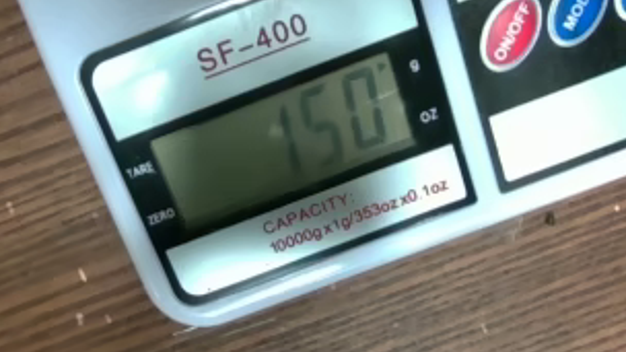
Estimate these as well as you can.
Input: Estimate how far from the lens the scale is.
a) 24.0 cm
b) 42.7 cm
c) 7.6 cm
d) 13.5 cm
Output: d
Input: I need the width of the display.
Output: 2.0 cm
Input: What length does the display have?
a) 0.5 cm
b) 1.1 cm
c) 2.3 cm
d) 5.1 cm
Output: d
